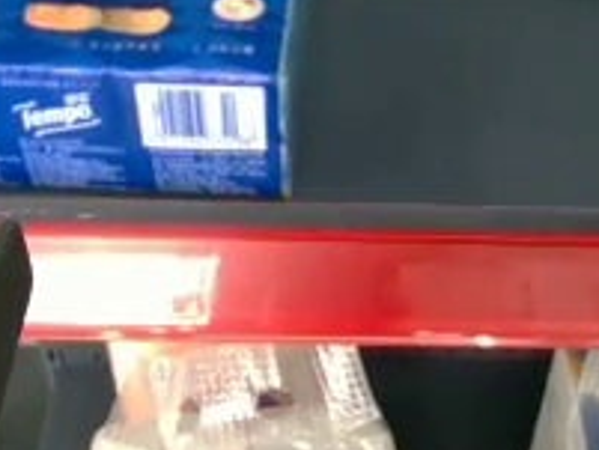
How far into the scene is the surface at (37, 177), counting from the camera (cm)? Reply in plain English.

From where the picture was taken, the surface at (37, 177) is about 33.5 cm away.

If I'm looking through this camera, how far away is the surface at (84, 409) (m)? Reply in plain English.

Seen from the camera, the surface at (84, 409) lies at a depth of 0.809 m.

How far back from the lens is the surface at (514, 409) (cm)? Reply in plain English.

The camera sees the surface at (514, 409) at a depth of 80.9 cm.

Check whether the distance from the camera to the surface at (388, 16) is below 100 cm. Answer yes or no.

yes

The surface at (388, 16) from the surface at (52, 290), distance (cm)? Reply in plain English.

In the real scene, the surface at (388, 16) and the surface at (52, 290) are separated by 19.0 cm, point to point.

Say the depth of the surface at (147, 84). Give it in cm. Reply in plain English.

The estimated depth of the surface at (147, 84) from the camera is 30.8 cm.

